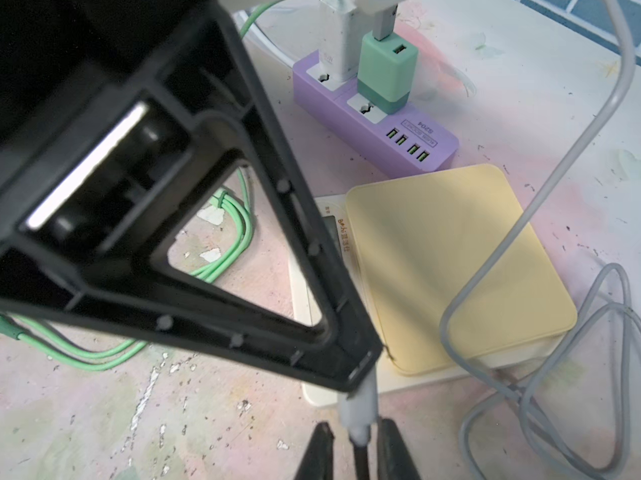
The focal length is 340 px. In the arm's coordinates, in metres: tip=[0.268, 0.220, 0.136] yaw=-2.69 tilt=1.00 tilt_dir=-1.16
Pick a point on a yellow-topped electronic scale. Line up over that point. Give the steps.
Yellow-topped electronic scale: at (448, 262)
Spot straight below the gripper: (348, 433)
Offset right in the picture ≈ 0.070 m
Offset up in the picture ≈ 0.096 m
Picture right, in the arm's axes = (cos(yaw), sin(yaw)) = (cos(-2.69), sin(-2.69)) = (-0.900, -0.436)
Picture up, in the arm's axes = (-sin(yaw), cos(yaw)) = (0.436, -0.900)
Move = offset right * picture right + offset up * picture up = 0.070 * (-0.900, -0.436) + 0.096 * (0.436, -0.900) = (-0.021, -0.117) m
Target = tip + move = (0.268, 0.220) + (-0.021, -0.117) = (0.247, 0.103) m
Distance to move = sqrt((-0.021)^2 + (-0.117)^2) = 0.119 m
Lined up already (within 0.02 m)? 0.119 >= 0.02, so no
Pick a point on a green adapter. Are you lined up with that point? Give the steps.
Green adapter: at (387, 71)
Spot straight below the gripper: (348, 433)
Offset right in the picture ≈ 0.033 m
Offset up in the picture ≈ 0.234 m
Picture right, in the arm's axes = (cos(yaw), sin(yaw)) = (cos(-2.69), sin(-2.69)) = (-0.900, -0.436)
Picture up, in the arm's axes = (-sin(yaw), cos(yaw)) = (0.436, -0.900)
Move = offset right * picture right + offset up * picture up = 0.033 * (-0.900, -0.436) + 0.234 * (0.436, -0.900) = (0.072, -0.225) m
Target = tip + move = (0.268, 0.220) + (0.072, -0.225) = (0.340, -0.005) m
Distance to move = sqrt(0.072^2 + (-0.225)^2) = 0.236 m
Lined up (within 0.02 m)? 0.236 >= 0.02, so no
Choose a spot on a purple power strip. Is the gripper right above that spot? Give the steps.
Purple power strip: at (380, 132)
Spot straight below the gripper: (348, 433)
Offset right in the picture ≈ 0.032 m
Offset up in the picture ≈ 0.213 m
Picture right, in the arm's axes = (cos(yaw), sin(yaw)) = (cos(-2.69), sin(-2.69)) = (-0.900, -0.436)
Picture up, in the arm's axes = (-sin(yaw), cos(yaw)) = (0.436, -0.900)
Move = offset right * picture right + offset up * picture up = 0.032 * (-0.900, -0.436) + 0.213 * (0.436, -0.900) = (0.064, -0.206) m
Target = tip + move = (0.268, 0.220) + (0.064, -0.206) = (0.332, 0.014) m
Distance to move = sqrt(0.064^2 + (-0.206)^2) = 0.216 m
Lined up (within 0.02 m)? 0.216 >= 0.02, so no
